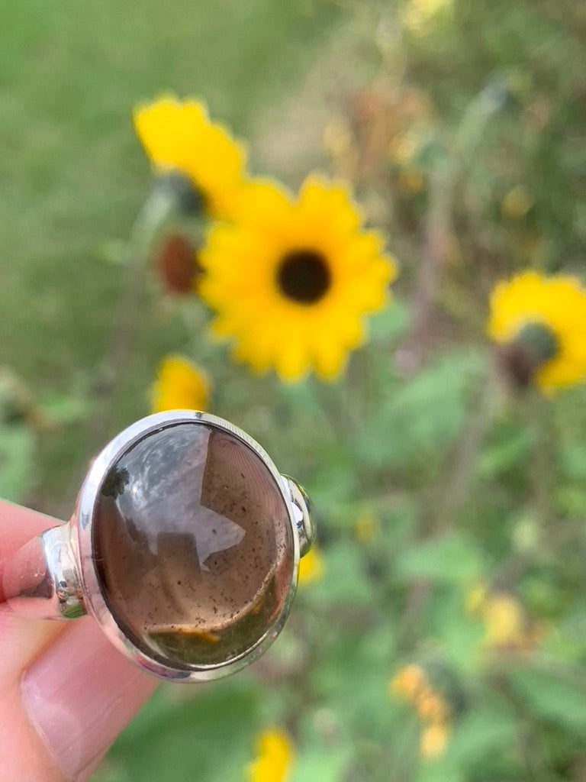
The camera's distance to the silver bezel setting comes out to 9 cm.
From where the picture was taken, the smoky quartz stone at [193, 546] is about 9 cm away.
